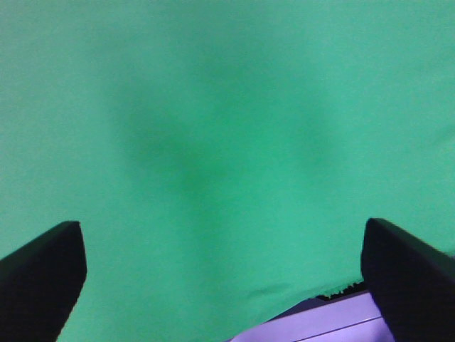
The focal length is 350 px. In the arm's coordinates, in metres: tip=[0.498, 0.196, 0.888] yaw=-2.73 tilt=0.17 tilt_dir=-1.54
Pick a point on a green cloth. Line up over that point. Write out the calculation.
Green cloth: pixel (222, 142)
Going straight down, the gripper lands at: (209, 158)
Error right in the image ≈ 0.010 m
Error up in the image ≈ 0.012 m
Image right, in the arm's axes = (cos(yaw), sin(yaw)) = (cos(-2.73), sin(-2.73)) = (-0.916, -0.400)
Image up, in the arm's axes = (-sin(yaw), cos(yaw)) = (0.400, -0.916)
Move = error right * image right + error up * image up = 0.010 * (-0.916, -0.400) + 0.012 * (0.400, -0.916) = (-0.004, -0.015) m
Goal = tip + move = (0.498, 0.196) + (-0.004, -0.015) = (0.494, 0.181) m
Length of the move = sqrt((-0.004)^2 + (-0.015)^2) = 0.016 m
Lined up before moving (within 0.02 m)? 0.016 < 0.02, so yes
